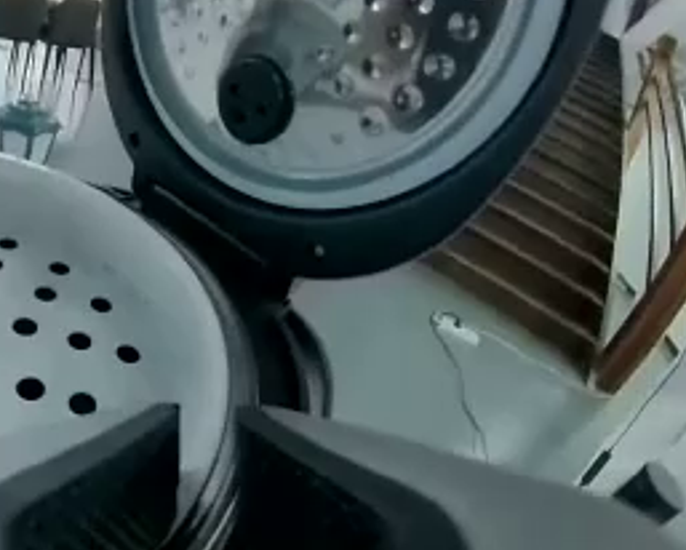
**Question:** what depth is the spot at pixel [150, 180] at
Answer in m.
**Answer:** 0.223m.

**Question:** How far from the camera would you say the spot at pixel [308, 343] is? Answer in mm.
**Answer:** Its depth is about 201mm.

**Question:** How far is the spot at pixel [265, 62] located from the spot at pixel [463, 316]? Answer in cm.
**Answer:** Best guess: 198.6cm.

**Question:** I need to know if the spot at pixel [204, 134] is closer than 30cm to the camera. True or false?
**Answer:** True

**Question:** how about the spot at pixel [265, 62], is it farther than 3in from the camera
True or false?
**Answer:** True

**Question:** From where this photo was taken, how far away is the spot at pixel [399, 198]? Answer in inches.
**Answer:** It's about 6.7in away.

